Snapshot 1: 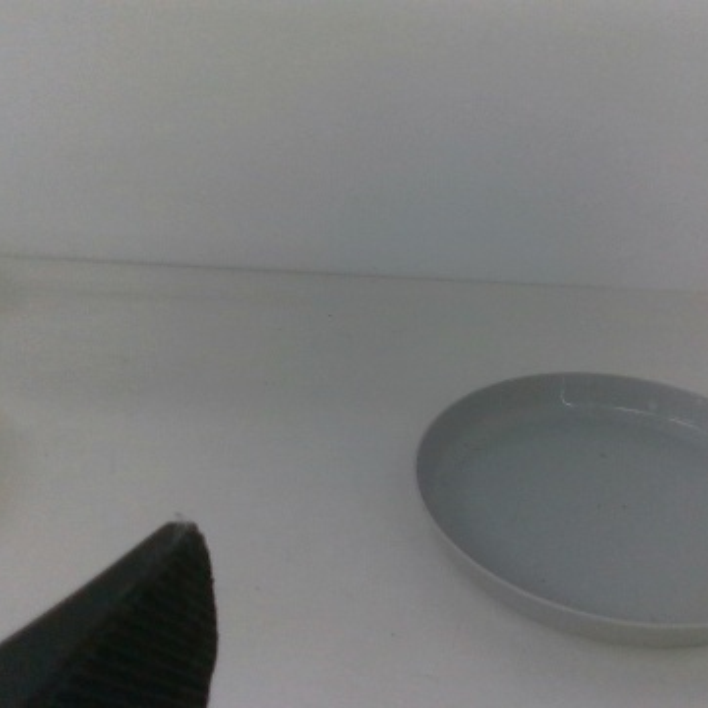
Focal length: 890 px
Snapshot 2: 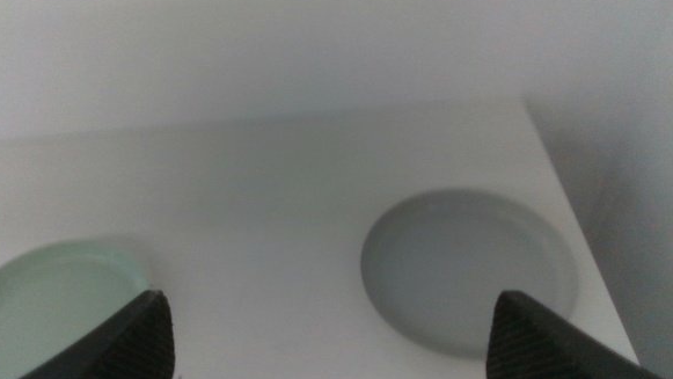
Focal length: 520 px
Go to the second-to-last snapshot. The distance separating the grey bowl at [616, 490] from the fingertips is 0.314 meters.
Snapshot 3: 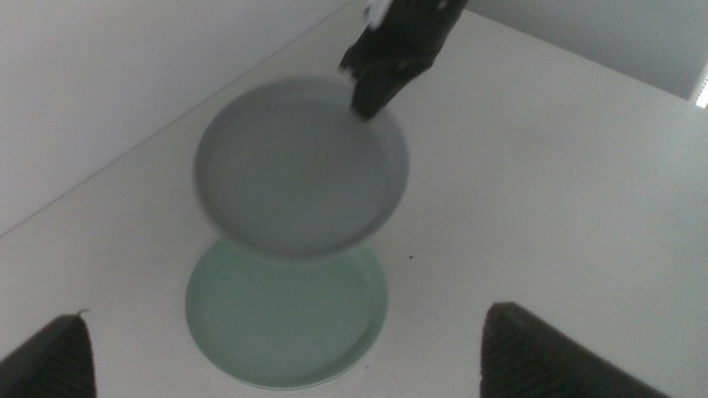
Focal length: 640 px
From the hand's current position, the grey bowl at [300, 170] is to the right.
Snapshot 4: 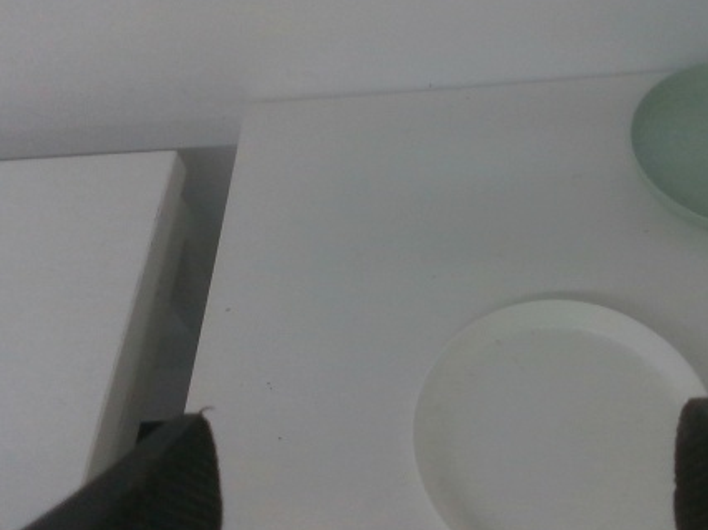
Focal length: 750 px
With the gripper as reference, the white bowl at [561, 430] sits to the right.
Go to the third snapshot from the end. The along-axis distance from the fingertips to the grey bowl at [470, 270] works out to 0.323 meters.
